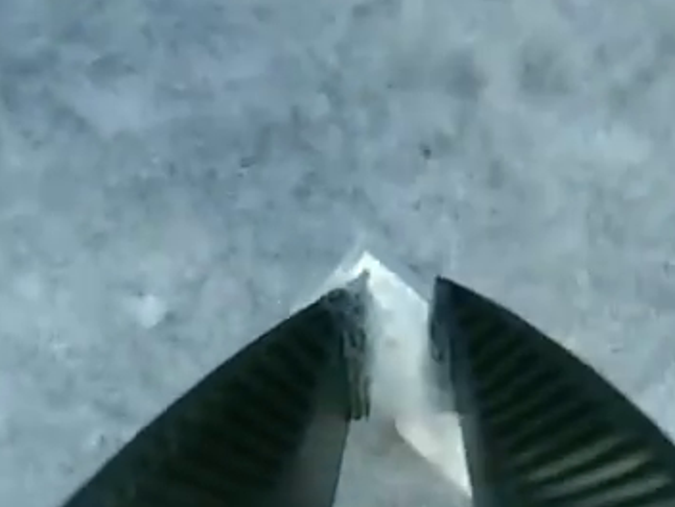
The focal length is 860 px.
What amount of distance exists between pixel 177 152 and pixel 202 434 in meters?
0.04

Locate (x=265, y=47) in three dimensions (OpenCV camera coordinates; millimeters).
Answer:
(-10, -28, 119)

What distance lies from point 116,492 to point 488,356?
0.155 feet

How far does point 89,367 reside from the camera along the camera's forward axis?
0.481 feet

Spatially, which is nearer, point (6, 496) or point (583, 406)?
point (583, 406)

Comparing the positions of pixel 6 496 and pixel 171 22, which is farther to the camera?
pixel 6 496

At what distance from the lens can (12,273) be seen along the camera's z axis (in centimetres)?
14.0

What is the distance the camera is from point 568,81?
0.12 m

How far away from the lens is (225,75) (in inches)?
4.79

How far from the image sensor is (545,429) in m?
0.10

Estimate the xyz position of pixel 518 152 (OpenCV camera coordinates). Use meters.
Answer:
(0.026, -0.014, 0.123)

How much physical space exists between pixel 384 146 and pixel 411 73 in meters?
0.01

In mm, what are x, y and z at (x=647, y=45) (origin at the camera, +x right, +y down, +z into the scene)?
(42, -28, 114)

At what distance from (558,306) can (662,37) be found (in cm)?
4.4

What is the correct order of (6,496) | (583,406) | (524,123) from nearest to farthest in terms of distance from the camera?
(583,406) → (524,123) → (6,496)

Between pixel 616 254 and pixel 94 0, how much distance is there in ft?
0.27

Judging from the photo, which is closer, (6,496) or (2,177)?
(2,177)

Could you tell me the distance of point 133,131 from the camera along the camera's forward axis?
0.13 metres

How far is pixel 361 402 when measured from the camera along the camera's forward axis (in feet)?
0.42

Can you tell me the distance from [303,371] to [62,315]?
0.161 feet

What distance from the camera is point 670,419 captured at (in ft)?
0.46

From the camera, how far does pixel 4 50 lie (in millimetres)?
123

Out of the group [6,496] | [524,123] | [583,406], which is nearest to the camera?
[583,406]
